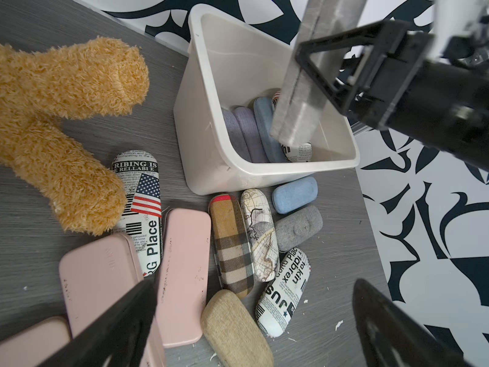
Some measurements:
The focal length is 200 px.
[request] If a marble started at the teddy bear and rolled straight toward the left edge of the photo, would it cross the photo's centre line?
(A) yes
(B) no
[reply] B
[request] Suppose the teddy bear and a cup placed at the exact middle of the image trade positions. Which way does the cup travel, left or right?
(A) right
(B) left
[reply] B
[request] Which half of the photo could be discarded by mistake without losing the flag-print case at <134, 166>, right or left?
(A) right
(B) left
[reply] A
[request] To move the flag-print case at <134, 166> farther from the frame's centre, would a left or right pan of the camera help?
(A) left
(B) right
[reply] B
